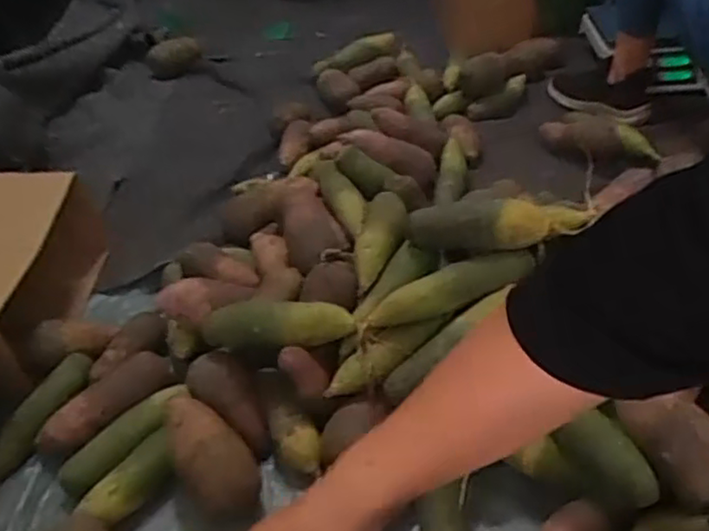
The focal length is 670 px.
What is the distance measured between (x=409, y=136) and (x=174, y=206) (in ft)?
1.50

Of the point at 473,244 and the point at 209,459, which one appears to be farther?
the point at 473,244

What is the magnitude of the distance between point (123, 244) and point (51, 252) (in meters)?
0.12

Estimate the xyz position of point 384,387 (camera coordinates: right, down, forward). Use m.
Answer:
(0.037, 0.149, 0.816)

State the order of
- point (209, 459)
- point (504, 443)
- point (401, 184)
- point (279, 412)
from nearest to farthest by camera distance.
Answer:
point (504, 443)
point (209, 459)
point (279, 412)
point (401, 184)

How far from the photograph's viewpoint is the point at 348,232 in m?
1.06

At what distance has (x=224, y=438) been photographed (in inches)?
30.43

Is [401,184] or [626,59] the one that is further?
[626,59]

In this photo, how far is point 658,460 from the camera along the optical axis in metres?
0.67

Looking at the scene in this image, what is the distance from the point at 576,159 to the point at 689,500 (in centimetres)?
88.8

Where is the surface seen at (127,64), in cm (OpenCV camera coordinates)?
(-60.8, -54.0, 181.7)

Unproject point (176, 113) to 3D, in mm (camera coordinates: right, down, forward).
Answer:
(-448, -383, 1700)

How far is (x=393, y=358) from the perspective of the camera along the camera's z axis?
82.4 cm

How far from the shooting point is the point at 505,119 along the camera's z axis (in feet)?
4.88

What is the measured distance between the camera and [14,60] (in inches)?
61.42

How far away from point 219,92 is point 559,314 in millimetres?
1544

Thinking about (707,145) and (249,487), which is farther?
(707,145)

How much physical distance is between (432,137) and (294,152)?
279mm

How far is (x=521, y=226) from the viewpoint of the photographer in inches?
32.29

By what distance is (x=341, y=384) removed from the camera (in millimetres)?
824

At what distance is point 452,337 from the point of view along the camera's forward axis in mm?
799

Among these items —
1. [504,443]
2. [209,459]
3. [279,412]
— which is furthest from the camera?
[279,412]

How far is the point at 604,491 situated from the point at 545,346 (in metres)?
0.43
